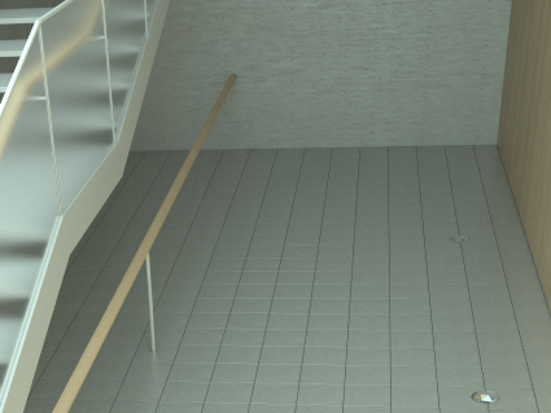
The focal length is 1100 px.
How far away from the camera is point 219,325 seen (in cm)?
899

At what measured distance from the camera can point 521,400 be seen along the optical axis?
7.66 meters

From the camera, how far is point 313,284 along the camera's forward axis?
386 inches

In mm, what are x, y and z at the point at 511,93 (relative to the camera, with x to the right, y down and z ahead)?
(2456, -1088, 12768)

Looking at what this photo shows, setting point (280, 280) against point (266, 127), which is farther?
point (266, 127)

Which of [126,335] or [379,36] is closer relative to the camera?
[126,335]

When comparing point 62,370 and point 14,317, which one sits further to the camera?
point 62,370

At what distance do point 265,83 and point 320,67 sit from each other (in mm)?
657

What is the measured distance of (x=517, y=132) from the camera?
12.0 meters

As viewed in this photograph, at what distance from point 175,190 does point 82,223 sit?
9.06ft

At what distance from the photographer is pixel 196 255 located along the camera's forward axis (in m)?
10.6

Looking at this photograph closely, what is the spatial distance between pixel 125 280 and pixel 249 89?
6.52 metres

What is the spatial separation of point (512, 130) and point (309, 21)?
2706 mm

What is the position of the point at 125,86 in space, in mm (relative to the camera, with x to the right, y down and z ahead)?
(-1061, -810, 8189)

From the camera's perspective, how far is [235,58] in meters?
13.8

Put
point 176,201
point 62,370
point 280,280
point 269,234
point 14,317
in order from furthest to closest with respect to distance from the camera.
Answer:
point 176,201 > point 269,234 > point 280,280 > point 62,370 > point 14,317

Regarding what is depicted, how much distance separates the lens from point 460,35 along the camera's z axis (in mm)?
13511

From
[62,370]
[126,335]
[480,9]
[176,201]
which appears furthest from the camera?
[480,9]

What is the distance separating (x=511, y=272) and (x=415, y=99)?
4.20 meters

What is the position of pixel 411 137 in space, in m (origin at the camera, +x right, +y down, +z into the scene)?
(1.57, -0.73, 13.88)

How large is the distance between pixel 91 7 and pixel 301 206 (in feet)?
16.3

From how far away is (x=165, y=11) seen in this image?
9744mm

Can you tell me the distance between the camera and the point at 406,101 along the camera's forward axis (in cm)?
1376
